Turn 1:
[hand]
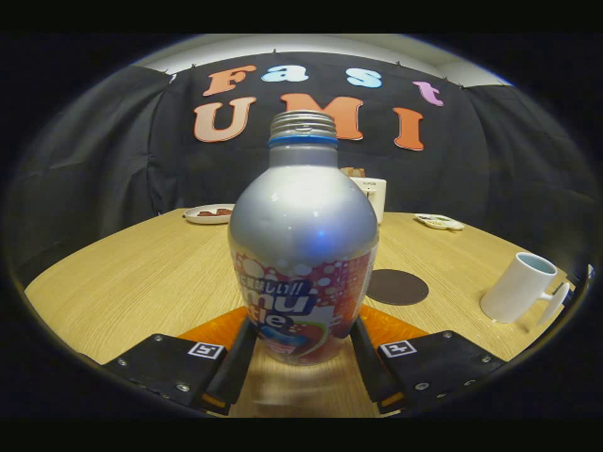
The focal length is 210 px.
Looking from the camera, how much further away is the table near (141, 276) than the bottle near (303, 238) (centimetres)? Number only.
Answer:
14.0
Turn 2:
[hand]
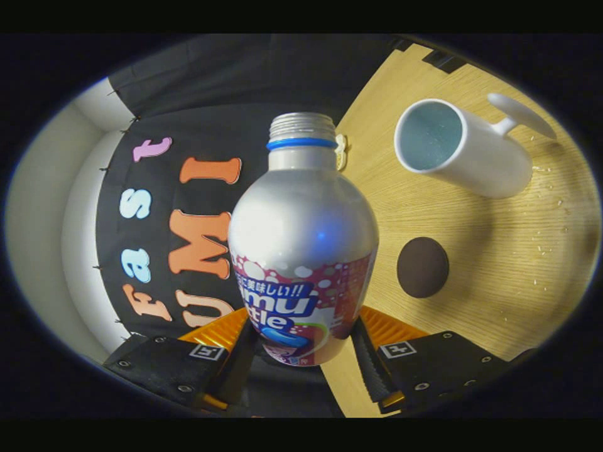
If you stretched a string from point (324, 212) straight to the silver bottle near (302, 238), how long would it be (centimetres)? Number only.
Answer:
1.3
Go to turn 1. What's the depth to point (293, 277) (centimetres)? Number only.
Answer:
7.8
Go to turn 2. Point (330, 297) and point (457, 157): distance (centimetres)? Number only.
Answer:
9.8
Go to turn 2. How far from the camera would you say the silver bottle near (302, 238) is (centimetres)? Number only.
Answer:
7.0
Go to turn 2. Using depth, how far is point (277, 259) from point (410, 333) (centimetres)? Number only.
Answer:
8.5
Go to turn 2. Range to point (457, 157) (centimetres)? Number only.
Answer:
7.5
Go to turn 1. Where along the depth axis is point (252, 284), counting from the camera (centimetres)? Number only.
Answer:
8.6
